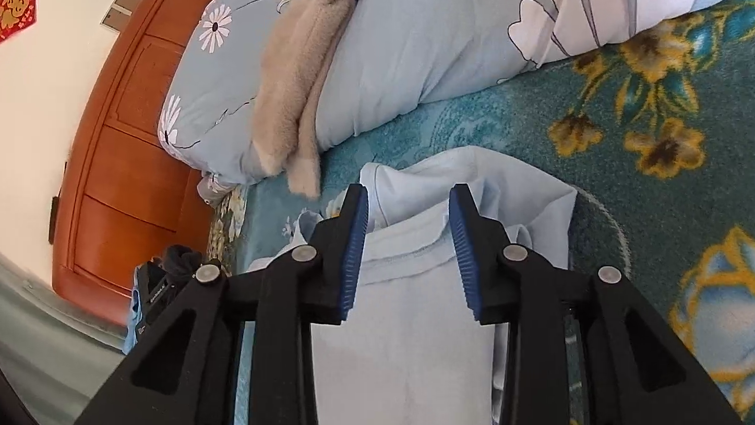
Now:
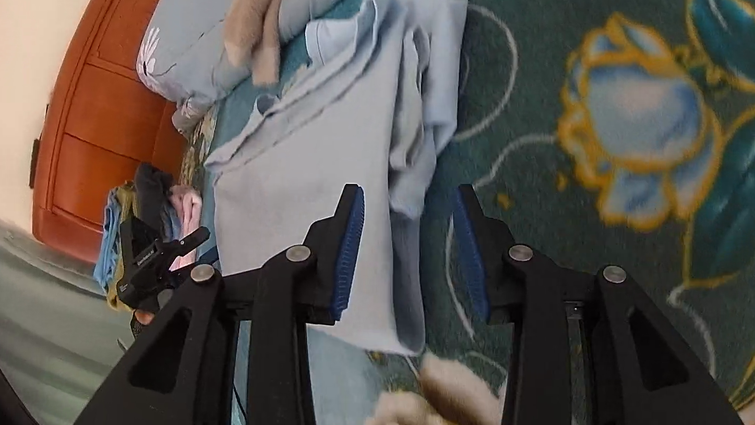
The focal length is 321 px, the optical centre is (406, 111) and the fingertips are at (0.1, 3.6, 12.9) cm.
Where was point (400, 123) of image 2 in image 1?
[501, 340]
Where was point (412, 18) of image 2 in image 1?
[506, 201]
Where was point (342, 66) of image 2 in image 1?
[419, 248]
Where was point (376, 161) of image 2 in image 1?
[473, 375]
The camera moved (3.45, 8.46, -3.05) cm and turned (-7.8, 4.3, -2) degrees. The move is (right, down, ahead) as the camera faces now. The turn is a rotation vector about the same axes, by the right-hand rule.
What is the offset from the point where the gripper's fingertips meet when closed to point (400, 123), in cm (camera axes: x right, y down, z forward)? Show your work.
Match in image 1: (501, 340)
Lens distortion: too large to triangulate
Depth by eye ≈ 16.8 cm
Right of the camera = (x - centre x) · depth / focal length = (400 - 406) · 16.8 / 321 = -0.3 cm
Down from the camera = (y - centre y) · depth / focal length = (123 - 111) · 16.8 / 321 = 0.6 cm
From the fingertips = (right, down, depth) - fingertips = (-0.3, 0.6, 16.8) - (0.1, 3.6, 12.9) = (-0.4, -3.0, 3.9) cm
Between the fingers? no
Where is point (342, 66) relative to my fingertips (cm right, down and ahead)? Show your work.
Match in image 1: (419, 248)
Lens distortion: small
Corrected for the turn = (419, 248) rotated by (7.8, -4.3, 2) degrees = (391, 199)
Parallax in y = 199 - 66 = 133 px
Pixels from centre = 199 - 111 = 88 px
Depth = (focal length · move down - pixels from centre · move ahead) / parallax = (321 · 8.46 - 88 · (-3.05)) / 133 = (2715.66 - (-268.4)) / 133 = 2984.06 / 133 = 22.4 cm
Right of the camera = (x - centre x) · depth / focal length = (342 - 406) · 22.4 / 321 = -4.5 cm
Down from the camera = (y - centre y) · depth / focal length = (66 - 111) · 22.4 / 321 = -3.1 cm
From the fingertips = (right, down, depth) - fingertips = (-4.5, -3.1, 22.4) - (0.1, 3.6, 12.9) = (-4.6, -6.7, 9.5) cm
Between the fingers? no
